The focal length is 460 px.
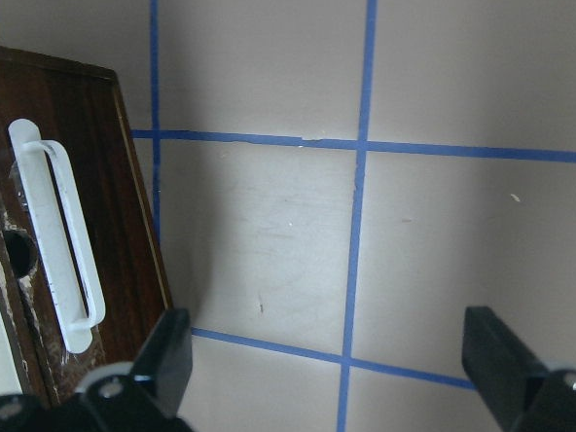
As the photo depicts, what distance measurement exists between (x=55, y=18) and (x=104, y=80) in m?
0.110

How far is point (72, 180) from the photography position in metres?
0.381

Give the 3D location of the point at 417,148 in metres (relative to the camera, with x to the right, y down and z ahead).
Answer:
(0.126, -0.066, 0.439)

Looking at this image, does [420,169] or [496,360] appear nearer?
[496,360]

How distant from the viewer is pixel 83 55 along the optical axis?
529 mm

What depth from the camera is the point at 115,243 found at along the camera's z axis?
1.561 ft

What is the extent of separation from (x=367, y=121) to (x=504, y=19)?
5.81 inches

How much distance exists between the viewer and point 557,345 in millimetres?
435

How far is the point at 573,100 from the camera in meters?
0.393

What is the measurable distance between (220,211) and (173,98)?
0.136 metres

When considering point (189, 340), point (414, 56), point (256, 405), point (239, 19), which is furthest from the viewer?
point (256, 405)

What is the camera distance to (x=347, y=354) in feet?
1.651

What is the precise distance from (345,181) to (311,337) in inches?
7.09

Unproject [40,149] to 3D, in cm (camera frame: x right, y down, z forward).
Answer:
(-20.6, -5.6, 38.0)

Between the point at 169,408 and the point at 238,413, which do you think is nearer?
the point at 169,408

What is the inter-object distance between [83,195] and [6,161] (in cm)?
8.7

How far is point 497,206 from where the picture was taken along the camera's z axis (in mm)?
428

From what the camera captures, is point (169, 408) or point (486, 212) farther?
point (486, 212)

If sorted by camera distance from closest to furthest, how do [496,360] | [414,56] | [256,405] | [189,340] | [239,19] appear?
[496,360], [189,340], [414,56], [239,19], [256,405]

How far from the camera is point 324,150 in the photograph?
46.7 cm

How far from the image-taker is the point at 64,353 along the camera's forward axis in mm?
386

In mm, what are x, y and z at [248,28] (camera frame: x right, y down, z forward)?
(-41, -193, 466)

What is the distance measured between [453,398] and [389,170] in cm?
24.7
